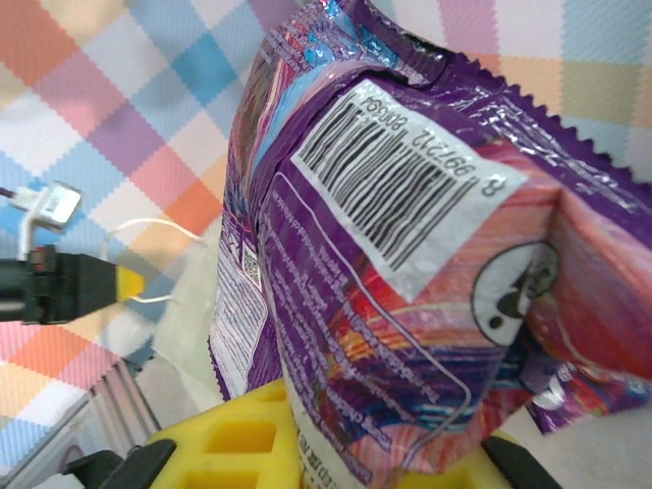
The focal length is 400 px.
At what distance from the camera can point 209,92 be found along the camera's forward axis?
68.9 centimetres

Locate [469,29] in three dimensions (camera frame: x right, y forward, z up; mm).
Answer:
(214, 574, 314)

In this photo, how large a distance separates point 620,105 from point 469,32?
0.22 m

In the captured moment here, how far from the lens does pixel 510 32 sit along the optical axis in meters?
0.53

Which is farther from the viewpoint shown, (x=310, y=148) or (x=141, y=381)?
(x=141, y=381)

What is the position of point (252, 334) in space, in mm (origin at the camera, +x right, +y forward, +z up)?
(-19, 109, -24)

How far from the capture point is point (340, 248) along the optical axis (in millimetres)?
56

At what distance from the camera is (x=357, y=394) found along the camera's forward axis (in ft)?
0.17

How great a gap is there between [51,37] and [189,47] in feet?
0.63

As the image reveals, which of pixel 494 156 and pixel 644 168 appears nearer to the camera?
pixel 494 156

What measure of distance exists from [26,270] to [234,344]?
1.028 ft

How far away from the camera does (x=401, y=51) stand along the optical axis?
0.243 feet

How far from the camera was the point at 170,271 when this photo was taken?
2.548 ft

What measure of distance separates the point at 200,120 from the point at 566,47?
0.56 meters

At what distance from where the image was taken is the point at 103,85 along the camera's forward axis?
23.04 inches

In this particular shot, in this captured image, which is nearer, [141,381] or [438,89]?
[438,89]

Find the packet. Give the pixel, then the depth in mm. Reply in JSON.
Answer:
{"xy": [406, 265], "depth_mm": 49}

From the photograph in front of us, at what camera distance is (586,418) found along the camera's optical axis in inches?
16.52
